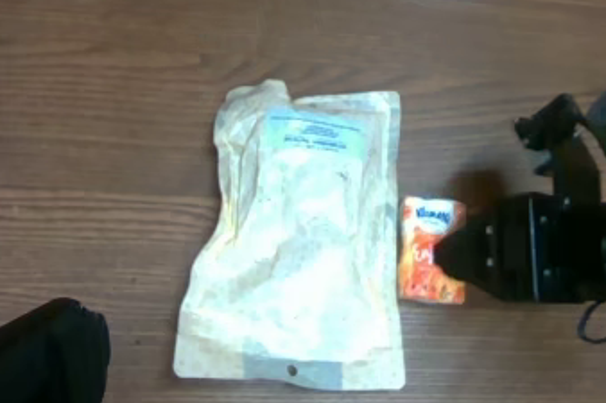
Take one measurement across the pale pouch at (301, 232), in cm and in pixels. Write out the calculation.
True size ≈ 21.4 cm
Edges: (288, 380), (313, 97)
Apparent size = √((313 - 288)² + (380 - 97)²) = 284 px
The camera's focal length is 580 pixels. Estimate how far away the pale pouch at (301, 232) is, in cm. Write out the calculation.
Depth = focal length × true size / apparent size = 580 × 21.4 / 284 = 43.7 cm
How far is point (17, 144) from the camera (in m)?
0.428
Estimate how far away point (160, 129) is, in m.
0.454
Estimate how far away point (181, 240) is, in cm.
42.6
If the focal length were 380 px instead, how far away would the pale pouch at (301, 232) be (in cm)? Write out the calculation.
Depth = focal length × true size / apparent size = 380 × 21.4 / 284 = 28.6 cm
